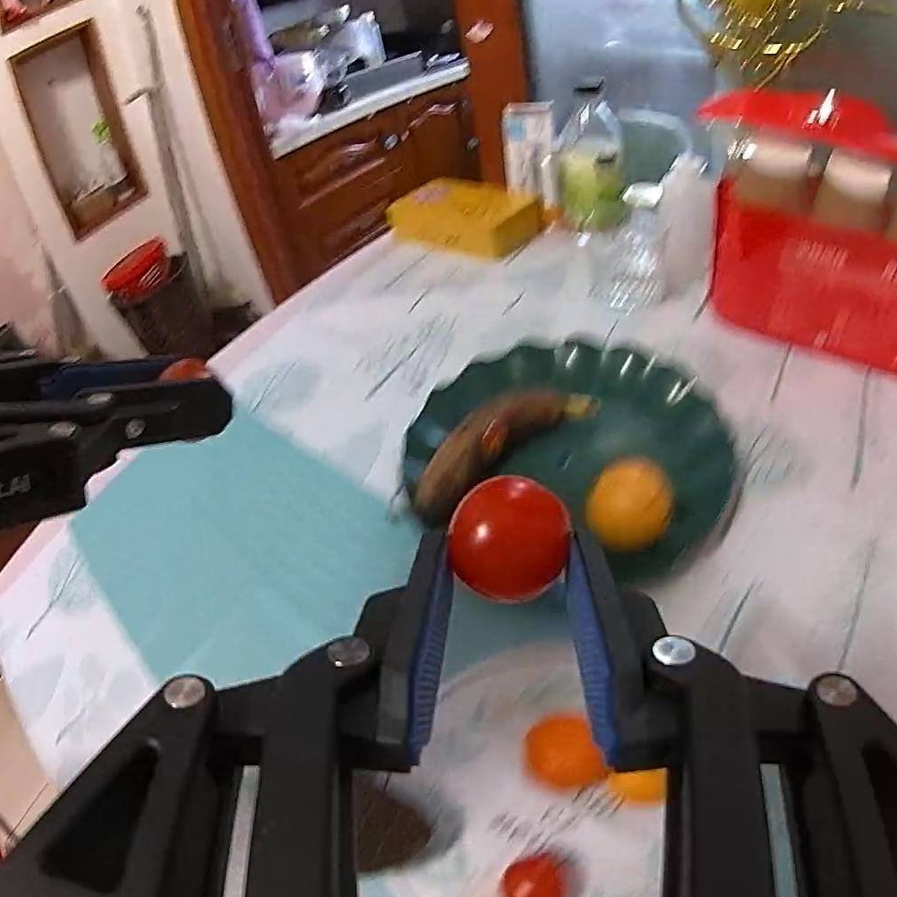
Which is more likely to get stuck when fed through a small hole, the tomato at (508, 537) or the small yellow fruit at (632, 500)?
a. the small yellow fruit
b. the tomato
Answer:
a. the small yellow fruit
If you stood in front of the camera looking at it, would the green plate at (652, 412) be on your left?
a. yes
b. no
Answer:
a. yes
For a product photo, which of the small yellow fruit at (632, 500) or the tomato at (508, 537) would fit in the smaller light tent?
a. the small yellow fruit
b. the tomato
Answer:
b. the tomato
Subtracting the camera distance of the tomato at (508, 537) from that of the small yellow fruit at (632, 500), is the result positive or negative?
a. negative
b. positive
Answer:
b. positive
